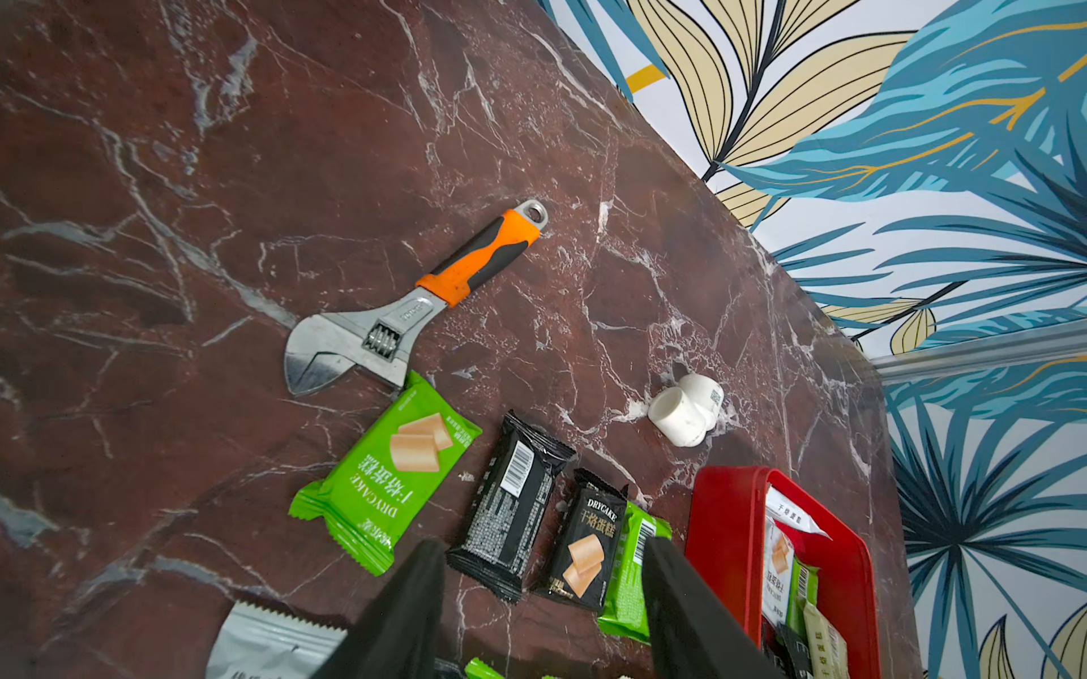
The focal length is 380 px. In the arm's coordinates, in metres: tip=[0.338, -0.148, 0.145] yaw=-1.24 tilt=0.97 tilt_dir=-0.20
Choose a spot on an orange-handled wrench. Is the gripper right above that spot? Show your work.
Orange-handled wrench: pixel (411, 312)
Spot straight below the gripper: (397, 515)
Offset right in the picture ≈ -0.003 m
Offset up in the picture ≈ 0.098 m
Picture right, in the arm's axes = (cos(yaw), sin(yaw)) = (cos(-1.24), sin(-1.24)) = (0.325, -0.946)
Picture up, in the arm's axes = (-sin(yaw), cos(yaw)) = (0.946, 0.325)
Move = offset right · picture right + offset up · picture up = -0.003 · (0.325, -0.946) + 0.098 · (0.946, 0.325) = (0.092, 0.035) m
Goal = tip + move = (0.338, -0.148) + (0.092, 0.035) = (0.430, -0.113) m
Distance to move = √(0.092² + 0.035²) = 0.098 m
Lined up (within 0.02 m)? 0.098 ≥ 0.02, so no
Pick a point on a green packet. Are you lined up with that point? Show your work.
Green packet: pixel (383, 471)
Spot straight below the gripper: (397, 515)
Offset right in the picture ≈ -0.008 m
Offset up in the picture ≈ 0.019 m
Picture right, in the arm's axes = (cos(yaw), sin(yaw)) = (cos(-1.24), sin(-1.24)) = (0.325, -0.946)
Picture up, in the arm's axes = (-sin(yaw), cos(yaw)) = (0.946, 0.325)
Move = offset right · picture right + offset up · picture up = -0.008 · (0.325, -0.946) + 0.019 · (0.946, 0.325) = (0.015, 0.014) m
Goal = tip + move = (0.338, -0.148) + (0.015, 0.014) = (0.353, -0.134) m
Distance to move = √(0.015² + 0.014²) = 0.021 m
Lined up (within 0.02 m)? 0.021 ≥ 0.02, so no
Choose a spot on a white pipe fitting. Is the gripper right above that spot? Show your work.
White pipe fitting: pixel (686, 409)
Spot straight below the gripper: (397, 515)
Offset right in the picture ≈ 0.204 m
Offset up in the picture ≈ 0.062 m
Picture right, in the arm's axes = (cos(yaw), sin(yaw)) = (cos(-1.24), sin(-1.24)) = (0.325, -0.946)
Picture up, in the arm's axes = (-sin(yaw), cos(yaw)) = (0.946, 0.325)
Move = offset right · picture right + offset up · picture up = 0.204 · (0.325, -0.946) + 0.062 · (0.946, 0.325) = (0.125, -0.173) m
Goal = tip + move = (0.338, -0.148) + (0.125, -0.173) = (0.463, -0.321) m
Distance to move = √(0.125² + (-0.173)²) = 0.213 m
Lined up (within 0.02 m)? 0.213 ≥ 0.02, so no
